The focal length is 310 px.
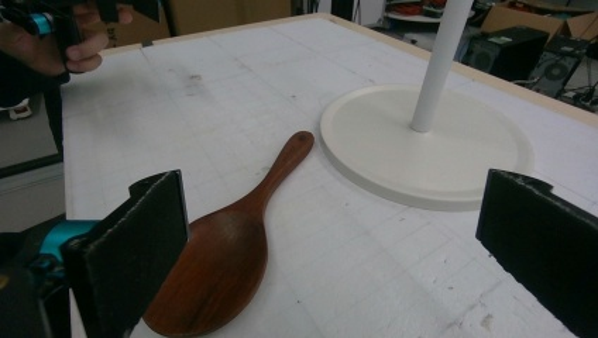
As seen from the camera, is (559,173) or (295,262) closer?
(295,262)

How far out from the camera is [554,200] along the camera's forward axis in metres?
0.068

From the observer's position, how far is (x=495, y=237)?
8.4 cm

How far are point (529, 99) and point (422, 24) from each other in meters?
2.616

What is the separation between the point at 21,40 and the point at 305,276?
0.370 metres

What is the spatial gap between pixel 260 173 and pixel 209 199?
5.0 centimetres

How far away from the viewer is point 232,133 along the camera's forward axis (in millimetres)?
331

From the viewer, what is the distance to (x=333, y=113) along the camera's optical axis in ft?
1.109

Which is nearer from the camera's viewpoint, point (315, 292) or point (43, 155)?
point (315, 292)

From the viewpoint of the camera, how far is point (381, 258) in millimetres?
207

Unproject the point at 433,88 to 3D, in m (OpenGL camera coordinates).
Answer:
(0.123, 0.074, -0.279)

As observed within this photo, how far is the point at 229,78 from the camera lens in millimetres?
441

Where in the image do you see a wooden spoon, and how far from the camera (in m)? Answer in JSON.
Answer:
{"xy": [226, 259], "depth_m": 0.192}

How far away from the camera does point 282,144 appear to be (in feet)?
1.025

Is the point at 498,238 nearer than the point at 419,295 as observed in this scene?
Yes

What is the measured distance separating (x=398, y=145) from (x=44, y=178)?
152.8 cm

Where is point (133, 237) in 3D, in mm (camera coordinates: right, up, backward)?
(-35, -15, -65)

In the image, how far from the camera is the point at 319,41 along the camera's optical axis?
1.839ft
